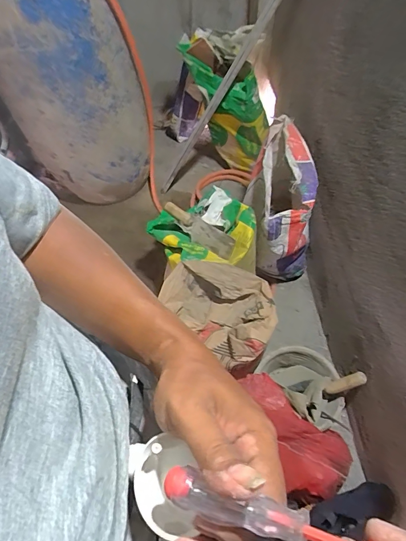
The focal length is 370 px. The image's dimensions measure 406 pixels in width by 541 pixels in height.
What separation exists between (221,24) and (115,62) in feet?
1.81

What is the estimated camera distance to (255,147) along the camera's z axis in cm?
140.8

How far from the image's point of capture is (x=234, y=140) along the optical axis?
4.760 feet

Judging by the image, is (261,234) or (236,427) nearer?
(236,427)

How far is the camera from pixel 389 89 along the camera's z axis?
2.223ft

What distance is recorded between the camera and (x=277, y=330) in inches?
51.93

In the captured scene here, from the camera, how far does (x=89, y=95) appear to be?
1144 mm

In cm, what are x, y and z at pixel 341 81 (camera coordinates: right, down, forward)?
(33.3, -45.4, 88.6)

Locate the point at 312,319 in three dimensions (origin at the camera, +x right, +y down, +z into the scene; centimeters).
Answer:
(38.6, 17.4, 129.9)

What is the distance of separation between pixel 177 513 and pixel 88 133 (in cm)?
122.6

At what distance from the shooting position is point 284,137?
108.1cm

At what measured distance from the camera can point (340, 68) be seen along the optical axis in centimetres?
88.4

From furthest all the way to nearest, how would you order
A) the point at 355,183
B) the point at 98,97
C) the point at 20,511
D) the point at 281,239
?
the point at 98,97 > the point at 281,239 > the point at 355,183 > the point at 20,511

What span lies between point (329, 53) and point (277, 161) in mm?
310

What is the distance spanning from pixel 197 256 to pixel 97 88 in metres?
0.62

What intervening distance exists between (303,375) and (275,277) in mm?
385

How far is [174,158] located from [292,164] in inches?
34.67

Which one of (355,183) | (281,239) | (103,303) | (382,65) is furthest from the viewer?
(281,239)

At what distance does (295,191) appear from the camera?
3.345 ft

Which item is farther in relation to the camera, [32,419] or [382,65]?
[382,65]

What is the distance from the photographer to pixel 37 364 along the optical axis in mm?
229

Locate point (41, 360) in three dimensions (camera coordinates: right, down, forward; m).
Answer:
(-0.101, 0.057, 0.232)

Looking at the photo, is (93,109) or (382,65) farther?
(93,109)
